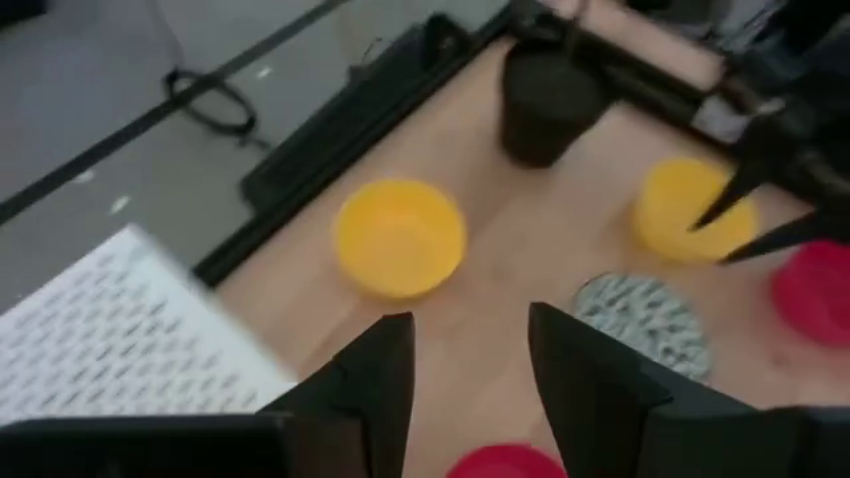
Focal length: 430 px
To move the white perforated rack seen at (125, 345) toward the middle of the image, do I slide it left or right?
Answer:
right
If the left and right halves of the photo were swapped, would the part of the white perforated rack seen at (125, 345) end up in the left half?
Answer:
no
